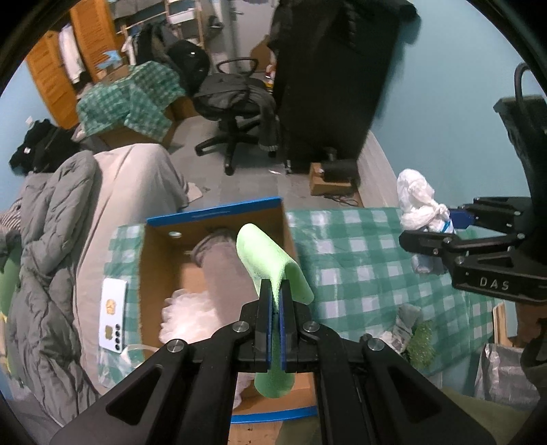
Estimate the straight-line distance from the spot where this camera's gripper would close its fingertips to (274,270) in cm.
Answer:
1.5

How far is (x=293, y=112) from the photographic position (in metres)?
0.908

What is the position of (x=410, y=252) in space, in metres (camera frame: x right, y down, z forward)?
(0.114, 0.018, 0.145)

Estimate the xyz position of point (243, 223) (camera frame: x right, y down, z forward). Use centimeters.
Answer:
(-4.8, -1.3, 34.5)

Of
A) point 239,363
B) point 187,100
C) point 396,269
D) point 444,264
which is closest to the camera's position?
point 239,363

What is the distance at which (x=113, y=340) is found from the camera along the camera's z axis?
294 millimetres

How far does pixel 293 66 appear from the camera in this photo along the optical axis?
2.247 ft

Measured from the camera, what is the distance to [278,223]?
1.184 feet

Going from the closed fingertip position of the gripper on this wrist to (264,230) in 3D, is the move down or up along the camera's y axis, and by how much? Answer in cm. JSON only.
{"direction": "up", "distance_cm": 3.5}

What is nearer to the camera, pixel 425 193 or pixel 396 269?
pixel 425 193

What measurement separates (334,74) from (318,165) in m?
0.603

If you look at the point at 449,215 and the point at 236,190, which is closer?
the point at 449,215

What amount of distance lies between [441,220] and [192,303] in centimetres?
30.1

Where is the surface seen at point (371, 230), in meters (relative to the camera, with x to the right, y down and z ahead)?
(0.207, 0.000, 0.404)

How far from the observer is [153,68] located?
1.075 meters

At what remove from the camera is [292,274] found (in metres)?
0.138

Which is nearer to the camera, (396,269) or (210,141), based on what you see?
(396,269)

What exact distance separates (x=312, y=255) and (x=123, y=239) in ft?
1.391

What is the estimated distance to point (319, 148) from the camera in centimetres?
115.3

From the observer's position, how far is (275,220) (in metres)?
0.353

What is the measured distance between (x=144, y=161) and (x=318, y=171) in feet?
3.250

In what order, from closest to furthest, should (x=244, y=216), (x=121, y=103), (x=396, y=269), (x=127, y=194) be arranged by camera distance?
(x=244, y=216) → (x=396, y=269) → (x=127, y=194) → (x=121, y=103)

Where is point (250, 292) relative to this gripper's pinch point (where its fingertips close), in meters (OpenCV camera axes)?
(-0.027, 0.044, 0.129)

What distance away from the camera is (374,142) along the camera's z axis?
0.970m

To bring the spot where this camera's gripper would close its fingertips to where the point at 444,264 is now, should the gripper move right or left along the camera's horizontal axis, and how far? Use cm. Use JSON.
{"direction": "right", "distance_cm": 11.6}

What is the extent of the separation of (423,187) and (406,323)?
26.4cm

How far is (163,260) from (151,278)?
0.059 meters
